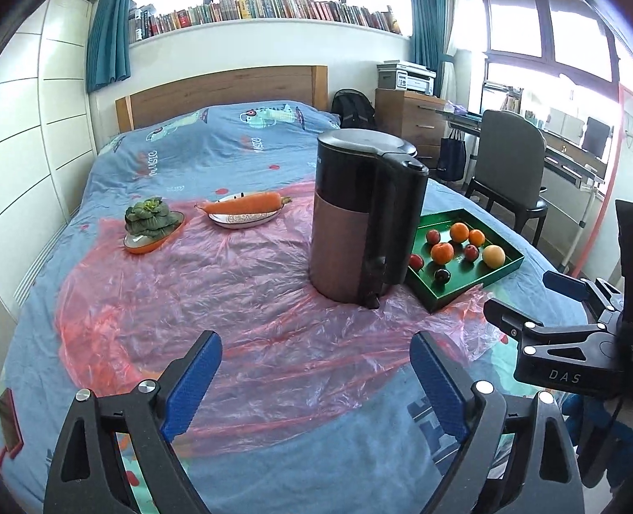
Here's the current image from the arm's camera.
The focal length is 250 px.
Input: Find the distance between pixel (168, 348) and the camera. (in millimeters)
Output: 295 millimeters
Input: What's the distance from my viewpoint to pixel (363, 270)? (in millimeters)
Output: 347 millimeters
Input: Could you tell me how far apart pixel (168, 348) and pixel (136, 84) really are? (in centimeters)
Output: 190.1 centimeters
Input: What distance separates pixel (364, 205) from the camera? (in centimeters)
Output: 29.1 centimeters
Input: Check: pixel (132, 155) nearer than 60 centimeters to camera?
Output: no
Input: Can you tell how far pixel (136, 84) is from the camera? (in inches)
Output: 44.0 inches
